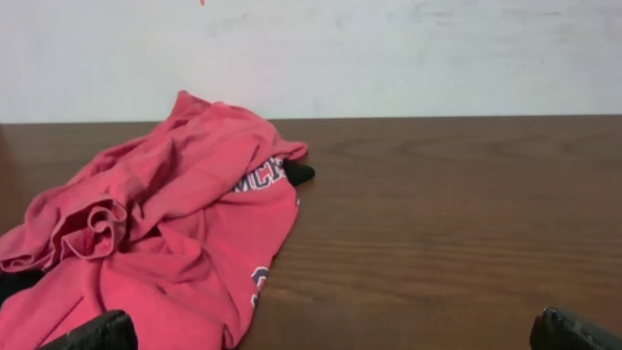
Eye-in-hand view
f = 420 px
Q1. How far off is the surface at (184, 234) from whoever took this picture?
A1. approx. 31.7 cm

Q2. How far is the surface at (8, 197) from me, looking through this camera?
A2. approx. 48.5 cm

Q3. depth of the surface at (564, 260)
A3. approx. 34.0 cm

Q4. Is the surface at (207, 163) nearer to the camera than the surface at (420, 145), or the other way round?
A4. the surface at (207, 163)

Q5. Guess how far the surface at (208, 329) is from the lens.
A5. approx. 27.4 cm

